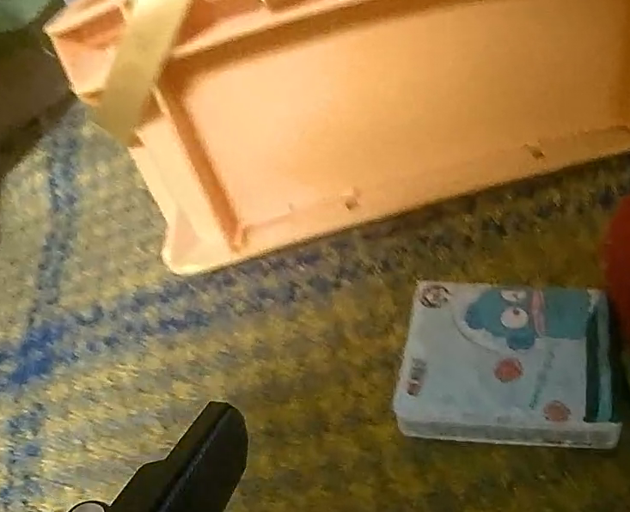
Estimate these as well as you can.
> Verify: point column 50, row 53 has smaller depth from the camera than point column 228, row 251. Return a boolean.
False
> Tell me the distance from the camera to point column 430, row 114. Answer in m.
0.222 meters.
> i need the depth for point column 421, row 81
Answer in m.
0.209 meters.
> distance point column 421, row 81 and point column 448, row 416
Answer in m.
0.136 meters.
